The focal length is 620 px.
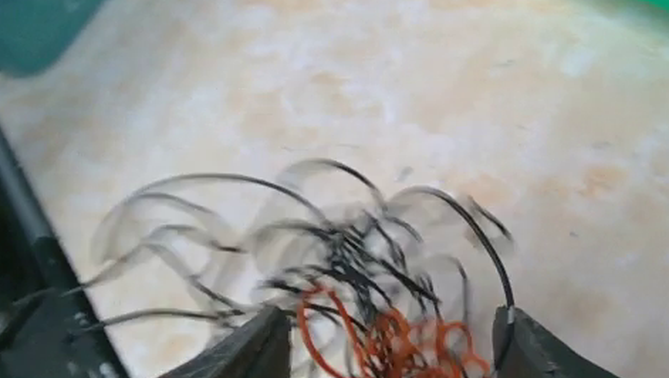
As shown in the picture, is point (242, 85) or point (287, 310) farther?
point (242, 85)

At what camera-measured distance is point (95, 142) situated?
16.91 inches

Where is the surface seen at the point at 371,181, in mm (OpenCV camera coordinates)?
(17, -3, 280)

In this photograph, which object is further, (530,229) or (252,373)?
(530,229)

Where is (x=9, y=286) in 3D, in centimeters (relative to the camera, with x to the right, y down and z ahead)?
(-20.0, 6.1, 40.3)

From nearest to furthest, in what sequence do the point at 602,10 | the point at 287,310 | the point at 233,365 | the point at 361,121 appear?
the point at 233,365 < the point at 602,10 < the point at 287,310 < the point at 361,121

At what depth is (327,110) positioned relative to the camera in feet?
1.034

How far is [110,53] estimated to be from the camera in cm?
46.9

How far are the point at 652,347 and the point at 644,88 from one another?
9.7 cm

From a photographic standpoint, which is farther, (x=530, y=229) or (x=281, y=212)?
(x=281, y=212)

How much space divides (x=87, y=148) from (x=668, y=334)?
375mm

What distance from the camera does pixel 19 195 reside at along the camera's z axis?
18.02 inches

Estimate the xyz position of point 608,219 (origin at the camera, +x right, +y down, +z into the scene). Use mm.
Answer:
(98, 11, 209)

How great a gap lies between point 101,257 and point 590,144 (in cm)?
28.1

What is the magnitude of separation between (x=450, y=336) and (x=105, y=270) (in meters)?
0.224

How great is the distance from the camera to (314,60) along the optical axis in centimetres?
33.6

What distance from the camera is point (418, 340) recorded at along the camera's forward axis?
228mm

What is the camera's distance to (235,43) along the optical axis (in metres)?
0.385

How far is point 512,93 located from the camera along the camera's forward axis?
25.5 cm

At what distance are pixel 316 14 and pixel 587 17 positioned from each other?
0.155 metres

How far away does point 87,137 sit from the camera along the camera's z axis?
43.9cm

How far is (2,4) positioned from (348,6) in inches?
10.22

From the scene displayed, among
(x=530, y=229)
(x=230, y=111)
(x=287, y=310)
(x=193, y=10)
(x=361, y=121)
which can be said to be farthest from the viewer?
(x=193, y=10)
